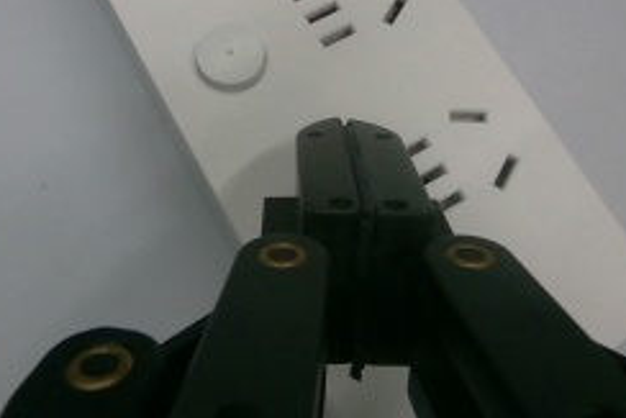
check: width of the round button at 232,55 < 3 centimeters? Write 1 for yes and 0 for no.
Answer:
1
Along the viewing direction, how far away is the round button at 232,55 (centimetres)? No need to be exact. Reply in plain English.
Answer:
It's roughly 12 centimeters from the lens.
